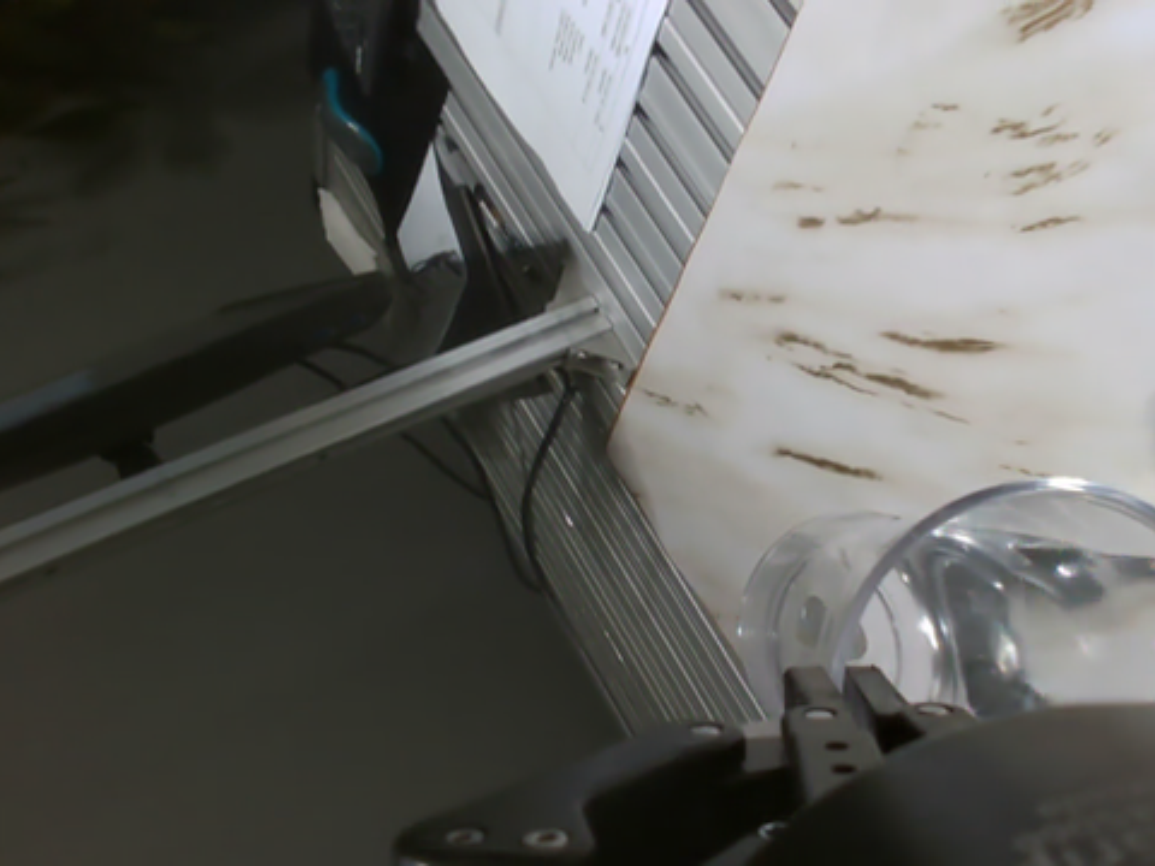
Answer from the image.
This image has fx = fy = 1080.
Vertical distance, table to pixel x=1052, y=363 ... 0 mm
